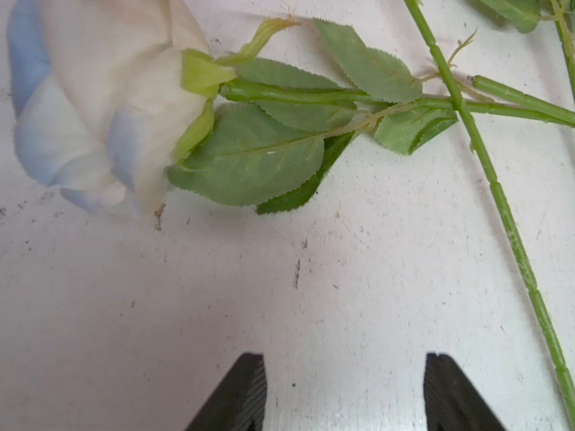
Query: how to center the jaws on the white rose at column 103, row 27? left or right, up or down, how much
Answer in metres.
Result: left 0.057 meters and up 0.076 meters
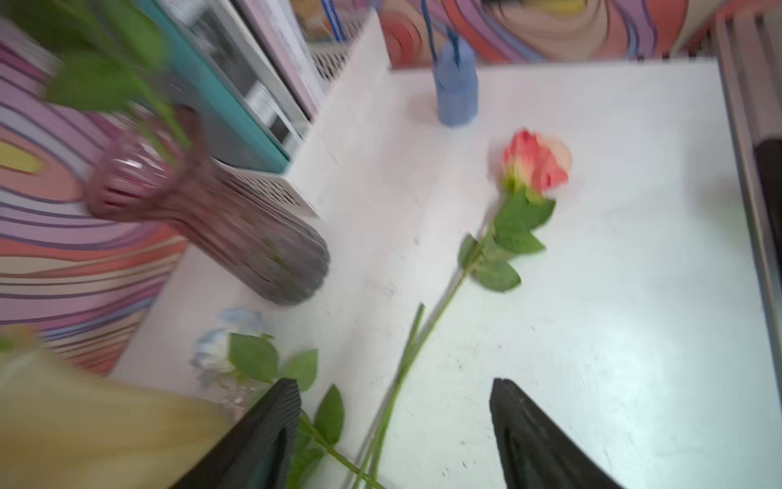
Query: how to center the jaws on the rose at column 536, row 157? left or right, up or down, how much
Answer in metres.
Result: right 0.160 meters and up 0.028 meters
